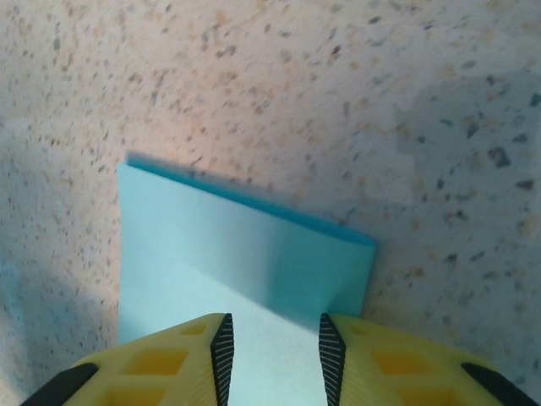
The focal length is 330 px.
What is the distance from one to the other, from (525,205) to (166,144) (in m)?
0.102

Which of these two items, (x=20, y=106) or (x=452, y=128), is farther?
(x=20, y=106)

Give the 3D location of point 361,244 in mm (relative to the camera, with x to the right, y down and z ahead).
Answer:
(24, 10, 88)

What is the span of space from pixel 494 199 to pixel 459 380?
0.129ft

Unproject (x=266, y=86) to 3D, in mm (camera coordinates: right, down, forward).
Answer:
(-1, -33, 92)

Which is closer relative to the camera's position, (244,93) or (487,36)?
(487,36)

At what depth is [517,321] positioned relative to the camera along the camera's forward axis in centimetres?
7.5

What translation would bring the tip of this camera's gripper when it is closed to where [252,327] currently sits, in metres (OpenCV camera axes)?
(-0.008, 0.006, 0.018)

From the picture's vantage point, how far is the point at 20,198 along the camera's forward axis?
0.161 m

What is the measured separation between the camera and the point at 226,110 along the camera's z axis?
9.9cm

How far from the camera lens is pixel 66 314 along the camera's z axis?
163 mm

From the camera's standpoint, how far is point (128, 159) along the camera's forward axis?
0.122 metres

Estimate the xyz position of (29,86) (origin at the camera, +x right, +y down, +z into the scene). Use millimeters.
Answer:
(-105, -52, 141)

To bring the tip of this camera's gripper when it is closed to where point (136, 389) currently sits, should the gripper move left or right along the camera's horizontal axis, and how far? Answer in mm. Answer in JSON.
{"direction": "left", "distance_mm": 25}

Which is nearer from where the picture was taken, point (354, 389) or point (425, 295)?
point (354, 389)

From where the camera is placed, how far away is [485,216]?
0.074 metres

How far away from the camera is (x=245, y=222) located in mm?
103

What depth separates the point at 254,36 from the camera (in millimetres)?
91

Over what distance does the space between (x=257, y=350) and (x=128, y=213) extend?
70 millimetres

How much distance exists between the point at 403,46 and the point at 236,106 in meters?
0.047

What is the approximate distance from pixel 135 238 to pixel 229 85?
0.230 ft

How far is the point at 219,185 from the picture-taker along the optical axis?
0.106 meters

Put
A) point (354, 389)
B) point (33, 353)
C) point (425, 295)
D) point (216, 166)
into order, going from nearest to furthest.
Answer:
point (354, 389), point (425, 295), point (216, 166), point (33, 353)

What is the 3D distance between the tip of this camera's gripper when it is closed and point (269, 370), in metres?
0.028

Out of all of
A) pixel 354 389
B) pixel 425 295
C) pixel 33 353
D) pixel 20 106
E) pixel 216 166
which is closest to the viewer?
pixel 354 389

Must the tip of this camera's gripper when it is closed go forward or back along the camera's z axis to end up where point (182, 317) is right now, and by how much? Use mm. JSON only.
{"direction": "forward", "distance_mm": 32}

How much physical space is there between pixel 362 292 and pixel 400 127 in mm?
44
